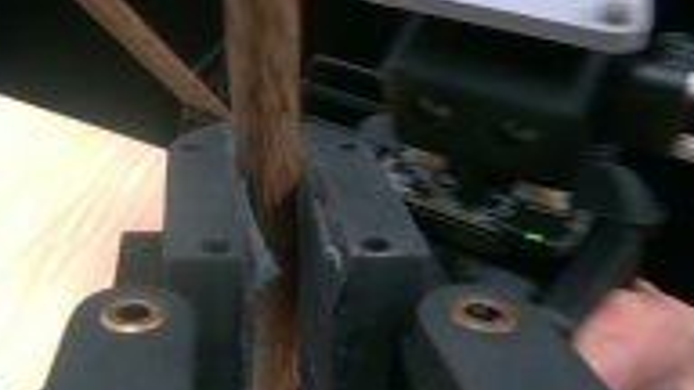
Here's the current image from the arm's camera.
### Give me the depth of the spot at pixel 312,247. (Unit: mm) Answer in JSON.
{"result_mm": 89}

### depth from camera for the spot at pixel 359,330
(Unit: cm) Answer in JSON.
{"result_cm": 7.9}

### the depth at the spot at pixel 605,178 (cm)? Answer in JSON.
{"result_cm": 19.4}

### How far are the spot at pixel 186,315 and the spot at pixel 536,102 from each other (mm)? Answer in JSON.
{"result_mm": 109}

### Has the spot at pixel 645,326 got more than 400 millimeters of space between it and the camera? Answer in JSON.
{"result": false}

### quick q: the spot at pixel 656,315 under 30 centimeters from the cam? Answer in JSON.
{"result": true}

